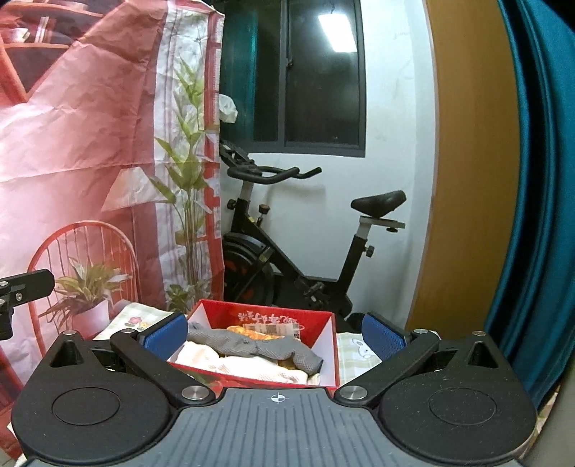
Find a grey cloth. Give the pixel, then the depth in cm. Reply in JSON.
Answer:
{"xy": [251, 347], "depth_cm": 50.0}

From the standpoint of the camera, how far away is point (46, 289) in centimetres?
13.2

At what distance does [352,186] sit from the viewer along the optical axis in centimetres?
136.7

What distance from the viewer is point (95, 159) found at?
23.41 inches

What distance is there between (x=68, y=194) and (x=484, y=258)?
1227 mm

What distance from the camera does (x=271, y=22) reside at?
4.425 ft

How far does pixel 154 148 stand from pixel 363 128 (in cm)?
109.7

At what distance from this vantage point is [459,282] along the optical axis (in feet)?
2.372

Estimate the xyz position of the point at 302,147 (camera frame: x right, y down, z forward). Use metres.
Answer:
(0.166, -0.617, 1.499)

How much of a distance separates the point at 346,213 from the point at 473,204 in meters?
0.805

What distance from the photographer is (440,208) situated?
0.697 m

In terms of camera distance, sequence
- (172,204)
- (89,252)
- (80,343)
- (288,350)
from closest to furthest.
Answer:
(80,343), (288,350), (89,252), (172,204)

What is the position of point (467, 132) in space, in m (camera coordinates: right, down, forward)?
(0.578, -0.359, 0.592)

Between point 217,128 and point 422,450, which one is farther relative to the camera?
point 217,128

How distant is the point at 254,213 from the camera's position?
4.434 feet

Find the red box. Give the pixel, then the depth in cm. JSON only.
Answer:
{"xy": [325, 344], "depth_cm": 52.0}

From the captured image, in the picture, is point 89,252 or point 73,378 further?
point 89,252

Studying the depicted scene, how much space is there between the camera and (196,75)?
0.892 meters

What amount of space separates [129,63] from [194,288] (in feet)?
3.064
